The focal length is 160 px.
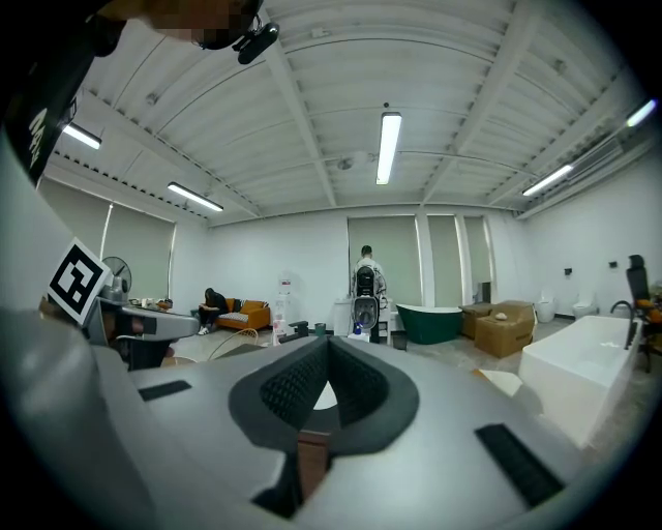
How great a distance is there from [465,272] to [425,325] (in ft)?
5.558

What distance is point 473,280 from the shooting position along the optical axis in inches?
107.95

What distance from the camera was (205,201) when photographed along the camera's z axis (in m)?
2.291

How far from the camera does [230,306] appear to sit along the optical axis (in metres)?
3.311

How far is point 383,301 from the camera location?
2.525 m

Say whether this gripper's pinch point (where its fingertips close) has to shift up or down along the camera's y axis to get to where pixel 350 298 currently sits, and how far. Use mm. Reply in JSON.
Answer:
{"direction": "down", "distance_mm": 625}

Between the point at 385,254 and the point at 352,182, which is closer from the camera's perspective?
the point at 352,182

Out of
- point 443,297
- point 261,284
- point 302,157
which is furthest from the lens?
point 261,284

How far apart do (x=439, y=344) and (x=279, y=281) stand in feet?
10.330

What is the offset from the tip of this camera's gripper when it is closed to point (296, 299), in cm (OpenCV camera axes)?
(-75.3, 75.2, 316.7)

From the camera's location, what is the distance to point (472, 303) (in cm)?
264.6

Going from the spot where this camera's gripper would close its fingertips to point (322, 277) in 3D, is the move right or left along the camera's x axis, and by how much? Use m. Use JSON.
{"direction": "left", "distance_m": 0.193}

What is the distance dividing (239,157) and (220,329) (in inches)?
131.85

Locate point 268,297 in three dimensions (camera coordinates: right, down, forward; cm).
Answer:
(-145.6, 81.3, 341.3)

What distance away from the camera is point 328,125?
1488 mm

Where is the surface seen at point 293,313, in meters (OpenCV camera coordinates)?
(-0.795, 1.054, 3.105)

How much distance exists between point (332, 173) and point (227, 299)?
3.664 meters

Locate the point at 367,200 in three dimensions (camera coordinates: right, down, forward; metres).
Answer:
(0.761, -1.310, 3.123)

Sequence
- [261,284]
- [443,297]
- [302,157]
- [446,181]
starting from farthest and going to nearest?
[261,284]
[443,297]
[446,181]
[302,157]

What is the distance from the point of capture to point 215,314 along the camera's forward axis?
2.822 m

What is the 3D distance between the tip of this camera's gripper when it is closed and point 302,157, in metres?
2.528

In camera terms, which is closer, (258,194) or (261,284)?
(258,194)

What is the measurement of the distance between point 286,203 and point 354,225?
1.670 metres

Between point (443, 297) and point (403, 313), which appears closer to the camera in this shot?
point (403, 313)

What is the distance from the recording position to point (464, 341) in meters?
1.961

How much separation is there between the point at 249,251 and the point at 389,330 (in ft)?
11.692

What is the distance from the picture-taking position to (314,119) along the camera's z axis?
1.391 m
